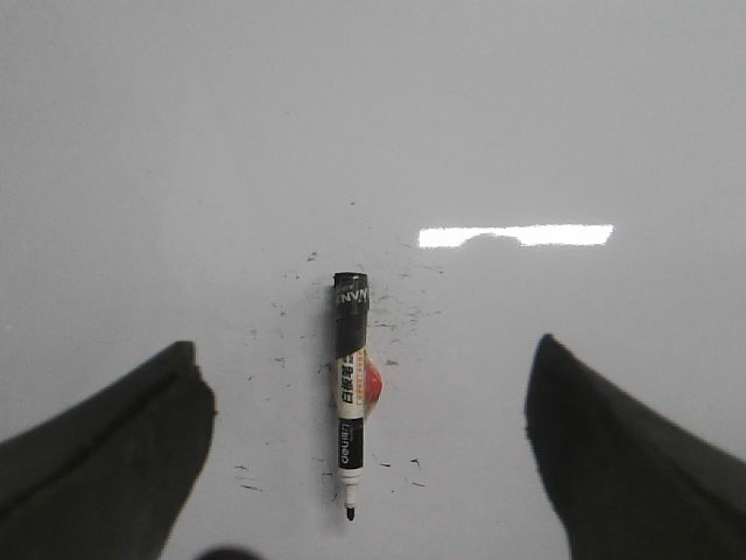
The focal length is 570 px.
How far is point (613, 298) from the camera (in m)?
0.350
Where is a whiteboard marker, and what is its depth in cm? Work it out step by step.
Location: (351, 285)
Opposite edges: (352, 273), (352, 518)
Size in the image = 518 - 273 = 245 px
Real size: about 14.0 cm
Depth = focal length * real size / size in the image = 570 * 14.0 / 245 = 32.6 cm
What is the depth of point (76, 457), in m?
0.072
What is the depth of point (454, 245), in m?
0.352
